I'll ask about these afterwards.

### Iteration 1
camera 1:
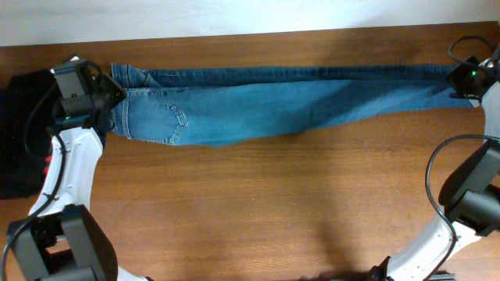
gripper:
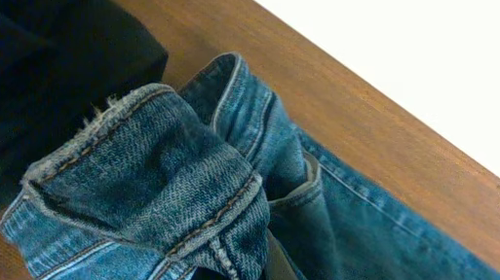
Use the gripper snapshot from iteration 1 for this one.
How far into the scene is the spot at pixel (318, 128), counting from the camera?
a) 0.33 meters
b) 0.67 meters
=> a

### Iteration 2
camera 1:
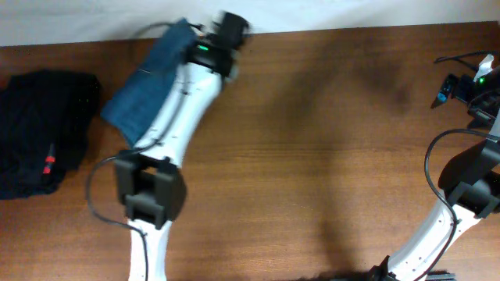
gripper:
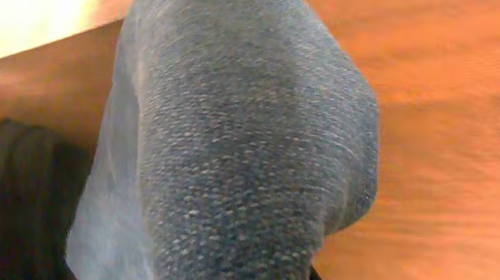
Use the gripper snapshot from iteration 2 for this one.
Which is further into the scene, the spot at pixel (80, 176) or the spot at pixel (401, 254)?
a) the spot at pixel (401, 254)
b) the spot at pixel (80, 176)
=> b
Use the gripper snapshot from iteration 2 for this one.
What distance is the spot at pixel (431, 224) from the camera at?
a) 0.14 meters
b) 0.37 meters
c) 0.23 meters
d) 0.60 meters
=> c
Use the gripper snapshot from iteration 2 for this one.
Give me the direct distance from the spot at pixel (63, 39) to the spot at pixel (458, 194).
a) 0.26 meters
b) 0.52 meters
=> b
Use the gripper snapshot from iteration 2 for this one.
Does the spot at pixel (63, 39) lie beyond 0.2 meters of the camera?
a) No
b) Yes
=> b
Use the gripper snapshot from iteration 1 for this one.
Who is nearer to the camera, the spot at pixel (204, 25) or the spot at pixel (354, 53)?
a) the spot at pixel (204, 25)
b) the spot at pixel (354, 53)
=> a
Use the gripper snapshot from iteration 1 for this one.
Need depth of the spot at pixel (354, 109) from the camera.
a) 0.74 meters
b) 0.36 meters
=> b
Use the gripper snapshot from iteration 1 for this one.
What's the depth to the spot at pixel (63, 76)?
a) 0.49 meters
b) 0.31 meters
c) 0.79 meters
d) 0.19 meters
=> d
